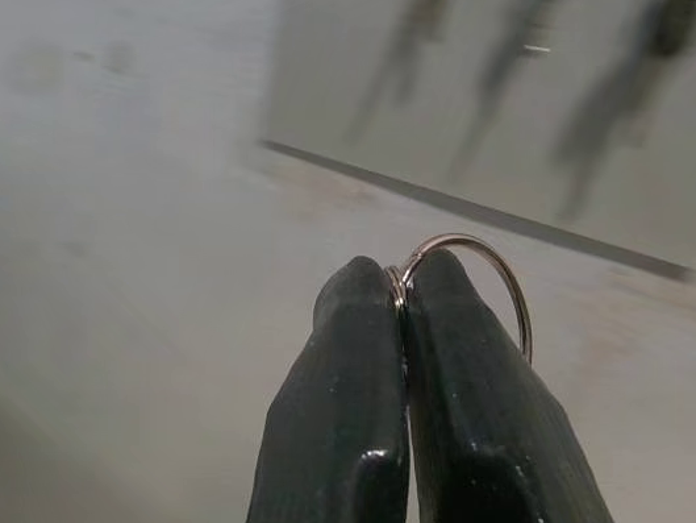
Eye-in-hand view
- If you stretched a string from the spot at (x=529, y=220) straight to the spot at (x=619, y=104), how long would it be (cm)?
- 8.4 centimetres
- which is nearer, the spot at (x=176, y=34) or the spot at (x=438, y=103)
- The spot at (x=438, y=103)
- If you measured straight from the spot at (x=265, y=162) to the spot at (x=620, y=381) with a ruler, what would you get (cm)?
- 29.5 centimetres
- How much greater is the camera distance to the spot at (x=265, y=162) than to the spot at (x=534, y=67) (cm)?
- 10.4 centimetres
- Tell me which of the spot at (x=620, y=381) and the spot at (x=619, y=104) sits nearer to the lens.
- The spot at (x=619, y=104)
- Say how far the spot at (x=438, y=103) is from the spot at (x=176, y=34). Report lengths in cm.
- 22.1 centimetres
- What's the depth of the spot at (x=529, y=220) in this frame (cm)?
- 34.1 centimetres
